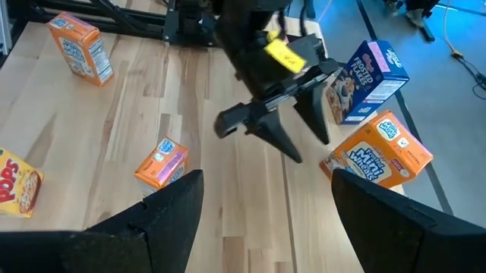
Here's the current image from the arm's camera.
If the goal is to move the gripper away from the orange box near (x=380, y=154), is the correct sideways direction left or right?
left
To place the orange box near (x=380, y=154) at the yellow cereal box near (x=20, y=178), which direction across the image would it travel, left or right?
left
